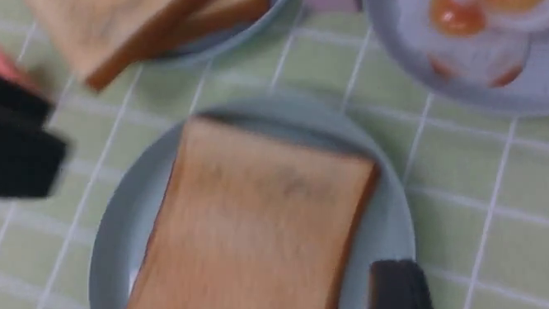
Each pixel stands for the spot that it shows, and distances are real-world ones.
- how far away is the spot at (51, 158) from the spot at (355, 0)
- 23.6 centimetres
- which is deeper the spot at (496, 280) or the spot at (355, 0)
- The spot at (355, 0) is further away.
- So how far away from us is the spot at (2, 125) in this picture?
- The depth is 26.0 centimetres.
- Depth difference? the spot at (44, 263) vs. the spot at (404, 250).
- The gap is 7.7 centimetres.
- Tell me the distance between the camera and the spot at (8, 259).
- 47.4 centimetres, roughly.
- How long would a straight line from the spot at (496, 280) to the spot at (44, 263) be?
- My estimate is 26.8 centimetres.
